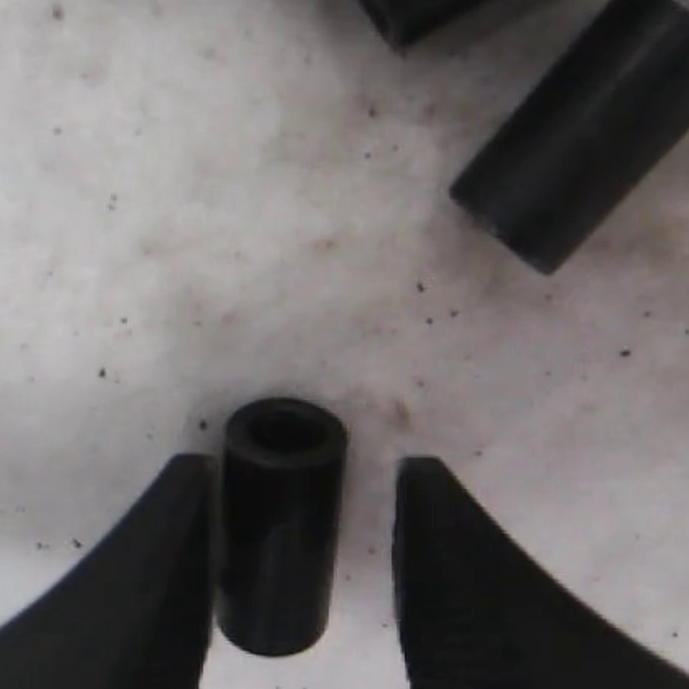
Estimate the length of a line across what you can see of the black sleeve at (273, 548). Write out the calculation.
Actual size: about 3.7 cm
Opposite edges: (263, 654), (289, 398)
Size in pixels = sqrt((289 - 263)^2 + (654 - 398)^2) = 257 px
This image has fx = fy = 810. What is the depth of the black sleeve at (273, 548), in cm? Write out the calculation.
Depth = focal length * actual size / size in pixels = 810 * 3.7 / 257 = 11.7 cm
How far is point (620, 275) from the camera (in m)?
0.122
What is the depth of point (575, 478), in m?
0.136
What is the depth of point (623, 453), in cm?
13.5
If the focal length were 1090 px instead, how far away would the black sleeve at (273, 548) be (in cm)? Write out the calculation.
Depth = focal length * actual size / size in pixels = 1090 * 3.7 / 257 = 15.7 cm
